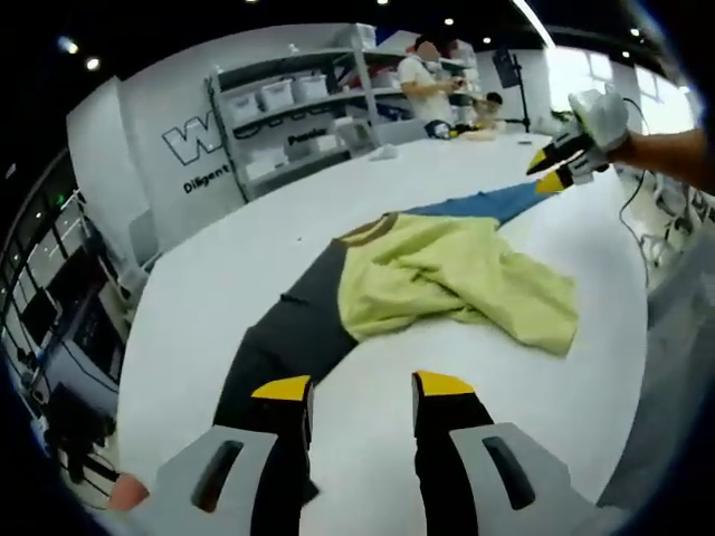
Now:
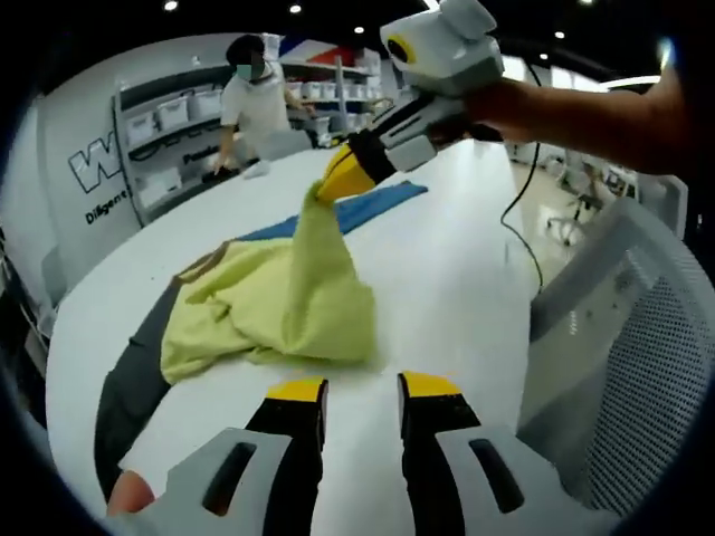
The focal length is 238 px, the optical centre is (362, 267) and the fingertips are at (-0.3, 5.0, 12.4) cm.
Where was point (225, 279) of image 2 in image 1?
[408, 246]
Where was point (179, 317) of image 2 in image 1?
[370, 275]
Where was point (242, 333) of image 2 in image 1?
[454, 292]
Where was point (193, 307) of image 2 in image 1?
[382, 267]
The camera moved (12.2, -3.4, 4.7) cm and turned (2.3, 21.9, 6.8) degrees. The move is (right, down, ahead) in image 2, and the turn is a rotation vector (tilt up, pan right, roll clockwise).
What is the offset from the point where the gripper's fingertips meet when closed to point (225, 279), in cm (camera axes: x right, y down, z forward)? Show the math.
Match in image 1: (408, 246)
Lens distortion: too large to triangulate
Depth ≈ 29.2 cm
Right of the camera ≈ -19.2 cm
Down from the camera ≈ 1.7 cm
Offset = (right, down, depth) - fingertips = (-19.2, 1.7, 29.2) - (-0.3, 5.0, 12.4) = (-18.9, -3.3, 16.8) cm
Between the fingers? no
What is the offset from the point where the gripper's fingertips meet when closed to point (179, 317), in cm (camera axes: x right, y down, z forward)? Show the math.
Match in image 1: (370, 275)
Lens distortion: too large to triangulate
Depth ≈ 21.5 cm
Right of the camera ≈ -21.7 cm
Down from the camera ≈ 5.9 cm
Offset = (right, down, depth) - fingertips = (-21.7, 5.9, 21.5) - (-0.3, 5.0, 12.4) = (-21.4, 0.9, 9.1) cm
Between the fingers? no
